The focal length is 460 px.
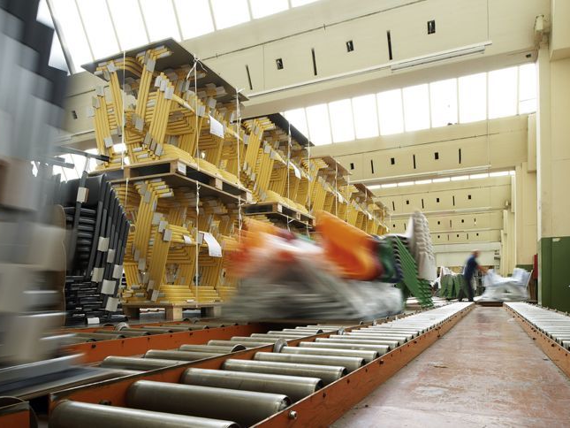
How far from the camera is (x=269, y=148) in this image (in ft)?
33.6

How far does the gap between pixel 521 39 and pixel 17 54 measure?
1047cm

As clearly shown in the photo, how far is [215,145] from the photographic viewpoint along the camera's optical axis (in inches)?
309

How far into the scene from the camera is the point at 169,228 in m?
6.20

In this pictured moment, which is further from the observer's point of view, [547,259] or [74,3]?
[74,3]

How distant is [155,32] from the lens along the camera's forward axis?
13653mm

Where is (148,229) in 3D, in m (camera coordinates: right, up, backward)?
(-1.88, -0.21, -6.28)

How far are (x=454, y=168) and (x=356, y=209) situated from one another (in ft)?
12.5

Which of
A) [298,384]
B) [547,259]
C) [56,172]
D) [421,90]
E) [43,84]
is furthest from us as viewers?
[421,90]

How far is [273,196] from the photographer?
9843mm

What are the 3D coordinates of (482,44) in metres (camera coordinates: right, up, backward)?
(3.99, 3.42, -9.24)

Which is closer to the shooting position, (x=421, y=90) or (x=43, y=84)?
(x=43, y=84)

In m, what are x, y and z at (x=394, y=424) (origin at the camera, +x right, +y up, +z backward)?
(0.43, -0.83, -1.80)

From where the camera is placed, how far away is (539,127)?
32.9 feet

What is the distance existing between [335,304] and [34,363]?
370cm

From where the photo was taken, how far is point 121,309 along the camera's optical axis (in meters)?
5.55

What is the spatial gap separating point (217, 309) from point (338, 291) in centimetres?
296

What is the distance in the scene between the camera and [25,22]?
4.70 feet

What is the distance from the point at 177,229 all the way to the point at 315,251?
2.36m

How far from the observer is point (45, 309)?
1.48m

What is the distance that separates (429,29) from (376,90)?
5.75ft

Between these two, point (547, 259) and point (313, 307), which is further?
point (547, 259)

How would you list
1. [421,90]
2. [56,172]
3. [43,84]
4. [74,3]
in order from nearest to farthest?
[43,84] < [56,172] < [74,3] < [421,90]
